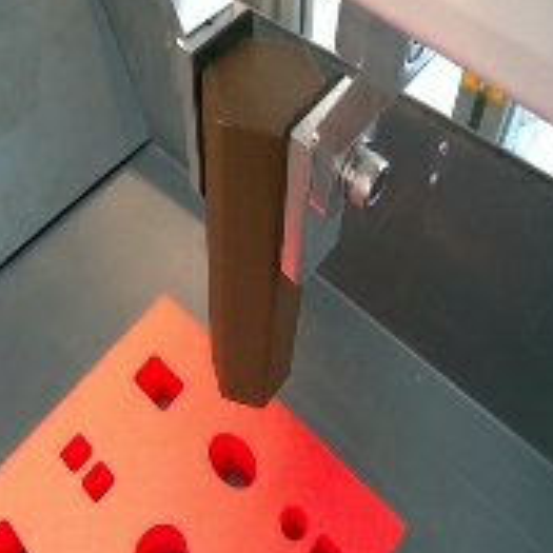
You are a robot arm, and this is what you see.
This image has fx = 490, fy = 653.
the peg located at (x=251, y=254) z-depth = 0.14 meters
camera depth of the surface at (x=93, y=42) = 0.55 meters
Euclidean distance the peg located at (x=251, y=254) to the surface at (x=447, y=143) = 0.24 meters
distance from camera to the surface at (x=317, y=30) = 0.74 meters
the surface at (x=55, y=380) to the surface at (x=273, y=235) depth separation = 0.28 meters
